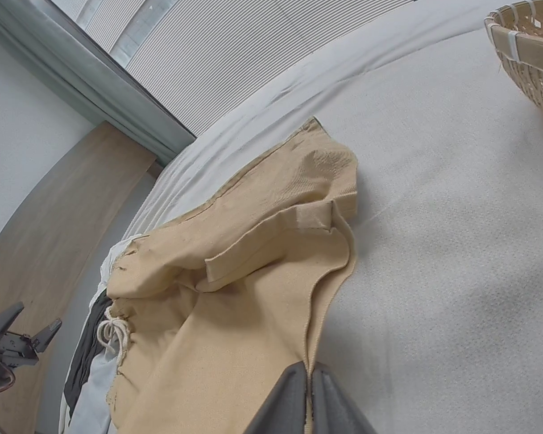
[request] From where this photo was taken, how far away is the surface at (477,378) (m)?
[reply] around 0.061 meters
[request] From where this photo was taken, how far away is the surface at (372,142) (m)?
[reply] around 0.214 meters
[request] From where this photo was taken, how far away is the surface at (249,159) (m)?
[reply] around 0.410 meters
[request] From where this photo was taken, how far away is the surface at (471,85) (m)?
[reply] around 0.166 meters
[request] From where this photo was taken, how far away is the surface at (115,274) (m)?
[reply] around 0.363 meters
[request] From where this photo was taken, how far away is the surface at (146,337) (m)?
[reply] around 0.285 meters
